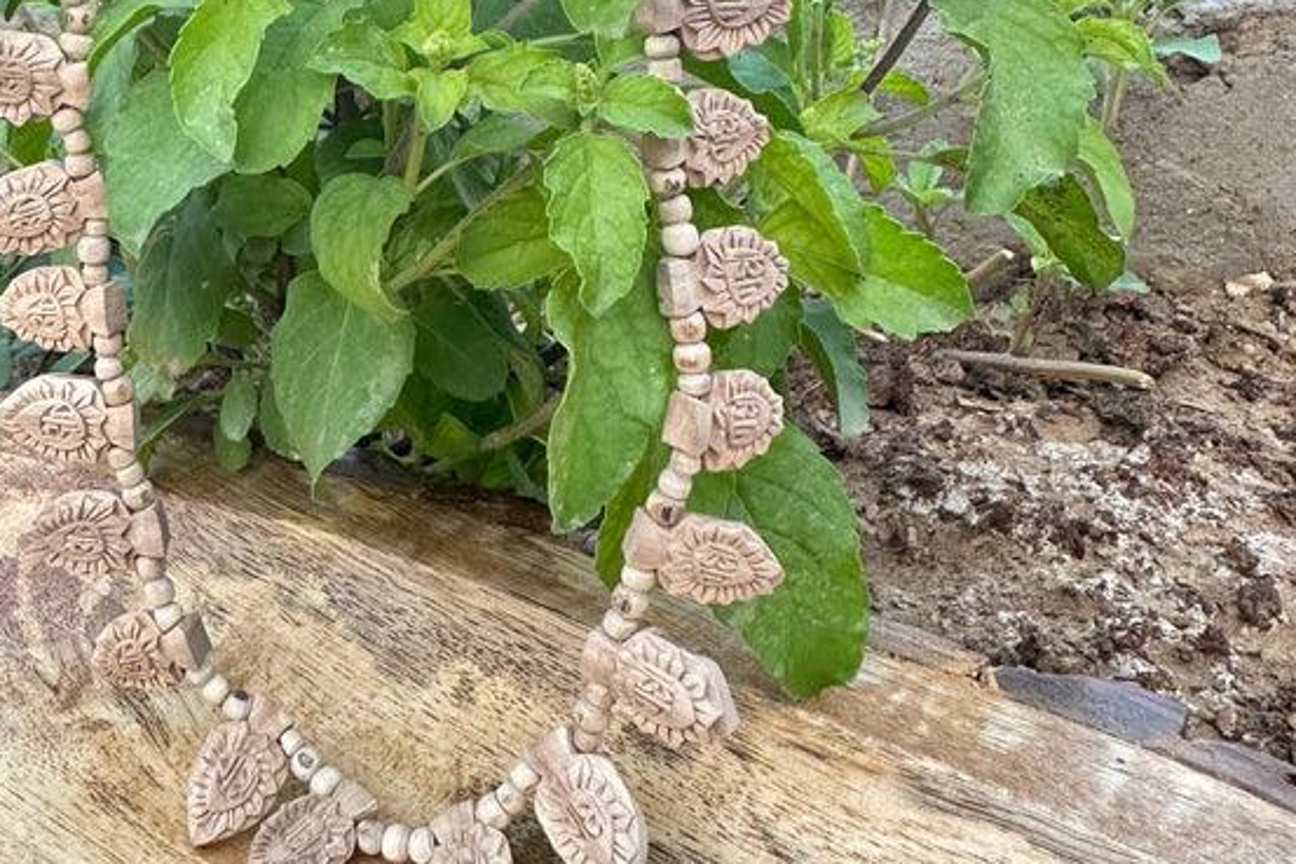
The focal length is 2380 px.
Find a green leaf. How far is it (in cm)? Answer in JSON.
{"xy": [807, 560], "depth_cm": 39.8}
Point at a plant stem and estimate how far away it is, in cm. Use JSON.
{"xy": [1053, 368], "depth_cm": 60.1}
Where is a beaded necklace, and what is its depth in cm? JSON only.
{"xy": [108, 392], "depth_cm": 38.9}
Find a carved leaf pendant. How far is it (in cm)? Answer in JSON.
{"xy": [589, 816], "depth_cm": 37.1}
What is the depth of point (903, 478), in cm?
54.2
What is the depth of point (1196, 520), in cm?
52.3
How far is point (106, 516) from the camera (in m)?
0.398
